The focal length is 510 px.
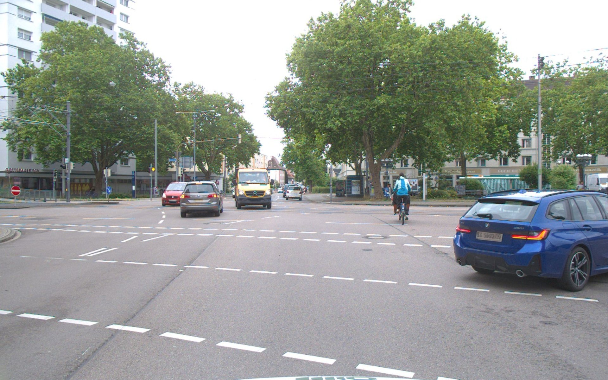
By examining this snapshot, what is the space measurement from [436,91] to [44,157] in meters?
47.0

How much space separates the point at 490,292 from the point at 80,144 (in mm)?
61489

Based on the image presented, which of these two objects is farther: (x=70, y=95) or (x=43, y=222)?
(x=70, y=95)

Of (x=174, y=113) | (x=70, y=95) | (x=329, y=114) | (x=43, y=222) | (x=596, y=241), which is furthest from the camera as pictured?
(x=174, y=113)

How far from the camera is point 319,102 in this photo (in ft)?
151

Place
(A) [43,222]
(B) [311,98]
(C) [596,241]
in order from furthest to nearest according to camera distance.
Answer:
(B) [311,98] → (A) [43,222] → (C) [596,241]

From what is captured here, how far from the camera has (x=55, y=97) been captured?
67177 millimetres

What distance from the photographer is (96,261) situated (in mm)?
10586

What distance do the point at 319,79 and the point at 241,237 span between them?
1302 inches

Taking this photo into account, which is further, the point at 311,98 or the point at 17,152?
the point at 17,152

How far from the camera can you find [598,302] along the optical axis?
6931 millimetres

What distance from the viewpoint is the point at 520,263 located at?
7308 mm

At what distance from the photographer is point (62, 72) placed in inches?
2361

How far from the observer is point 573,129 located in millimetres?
63498

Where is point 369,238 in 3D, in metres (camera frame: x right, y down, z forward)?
(1.65, 1.36, 14.02)

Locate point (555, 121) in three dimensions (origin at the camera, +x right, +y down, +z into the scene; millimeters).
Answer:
(37598, -9556, 77912)

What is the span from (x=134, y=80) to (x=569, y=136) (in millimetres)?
57237

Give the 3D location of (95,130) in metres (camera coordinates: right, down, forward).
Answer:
(-26.51, -6.68, 63.56)

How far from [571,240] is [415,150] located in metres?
54.3

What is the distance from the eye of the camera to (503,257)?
745cm

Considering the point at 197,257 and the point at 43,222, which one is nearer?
the point at 197,257

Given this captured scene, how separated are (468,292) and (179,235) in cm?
1014

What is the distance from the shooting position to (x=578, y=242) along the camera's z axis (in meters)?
7.62
